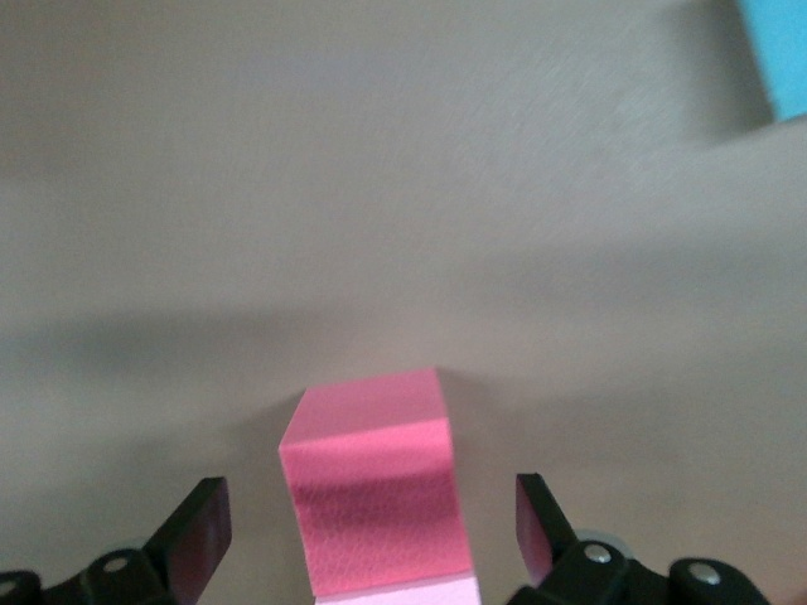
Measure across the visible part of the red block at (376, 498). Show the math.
Actual span ≈ 5.3 cm
Edge pixels: (295, 513), (456, 485)
Span in the image = √((456 - 295)² + (513 - 485)²) = 163 px
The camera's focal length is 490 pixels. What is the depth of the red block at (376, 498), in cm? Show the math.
Distance = focal length × actual span / span in the image = 490 × 5.3 / 163 = 15.9 cm
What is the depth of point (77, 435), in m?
0.226
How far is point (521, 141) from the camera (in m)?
0.208
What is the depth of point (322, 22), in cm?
19.8
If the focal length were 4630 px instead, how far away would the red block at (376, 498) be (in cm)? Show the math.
Distance = focal length × actual span / span in the image = 4630 × 5.3 / 163 = 150.5 cm
